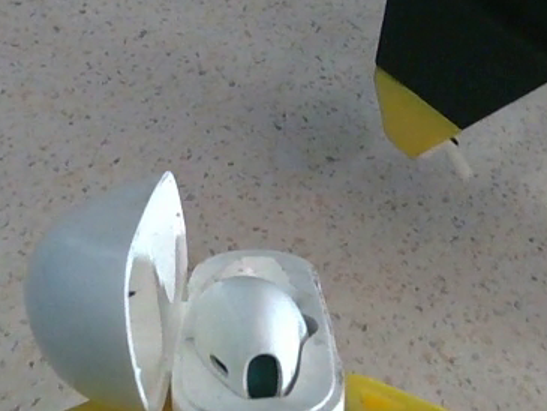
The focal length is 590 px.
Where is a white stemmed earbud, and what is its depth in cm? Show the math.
Pixel: (249, 329)
Opposite edges: (214, 372), (290, 296)
Span in pixels = sqrt((290 - 214)^2 + (372 - 296)^2) = 107 px
True span ≈ 1.3 cm
Distance from the camera = focal length * true span / span in pixels = 590 * 1.3 / 107 = 7.2 cm
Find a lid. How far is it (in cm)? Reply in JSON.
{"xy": [107, 273], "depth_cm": 6.2}
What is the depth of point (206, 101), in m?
0.299
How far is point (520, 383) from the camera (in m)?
0.226
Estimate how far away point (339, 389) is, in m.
0.065
